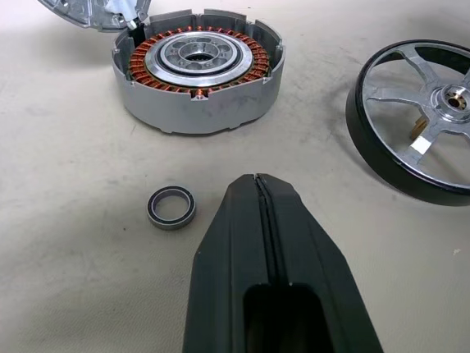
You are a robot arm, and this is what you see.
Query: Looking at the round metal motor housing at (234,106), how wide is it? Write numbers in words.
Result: three inches
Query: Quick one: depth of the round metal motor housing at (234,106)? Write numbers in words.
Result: six inches
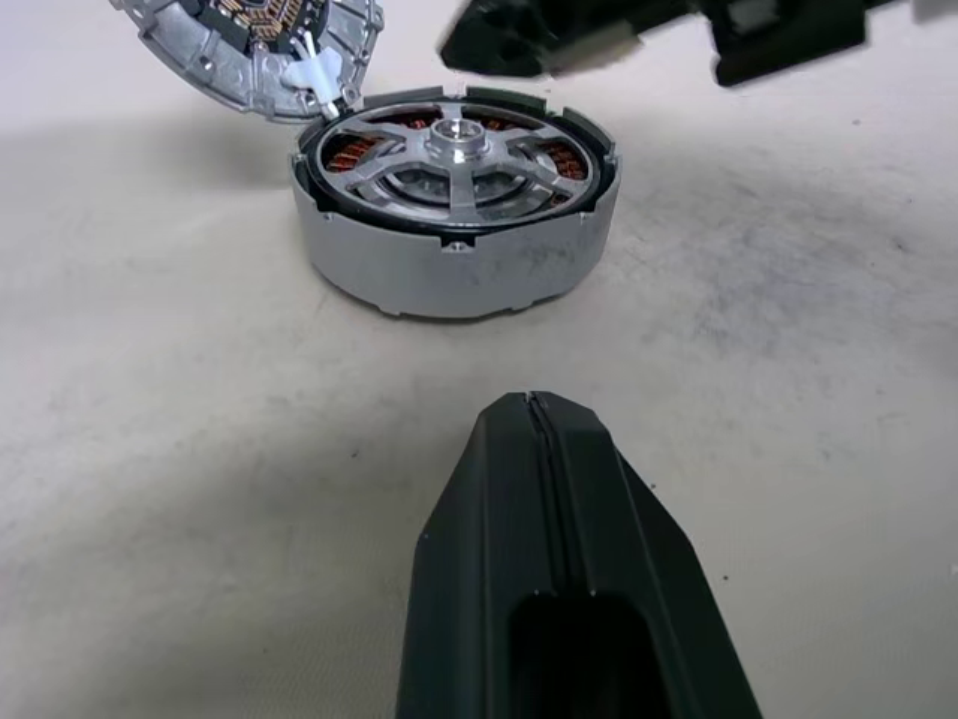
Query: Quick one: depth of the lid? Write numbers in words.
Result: seven inches
